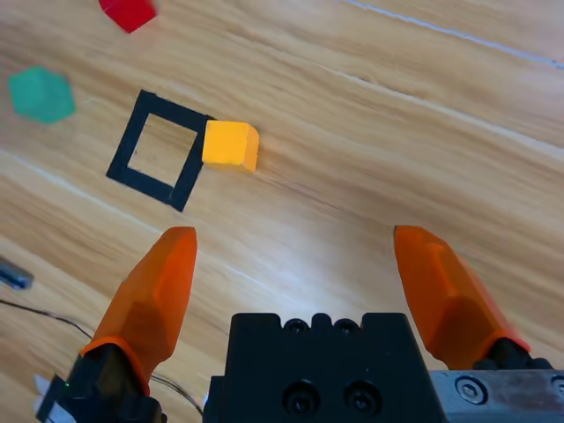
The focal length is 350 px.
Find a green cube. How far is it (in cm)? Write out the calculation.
Pixel: (41, 94)
Edge pixels: (34, 66), (48, 122)
Span in the image = √((48 - 34)² + (122 - 66)²) = 58 px
Physical span ≈ 5.9 cm
Distance from the camera = focal length × physical span / span in the image = 350 × 5.9 / 58 = 35.6 cm
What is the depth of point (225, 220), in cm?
35.0
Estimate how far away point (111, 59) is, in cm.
38.3
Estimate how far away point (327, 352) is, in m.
0.073
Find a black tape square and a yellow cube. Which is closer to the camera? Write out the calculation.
Black tape square: at (174, 196), depth ≈ 36.2 cm
Yellow cube: at (230, 141), depth ≈ 31.0 cm
Compare the depths: 31.0 < 36.2
Closer: yellow cube
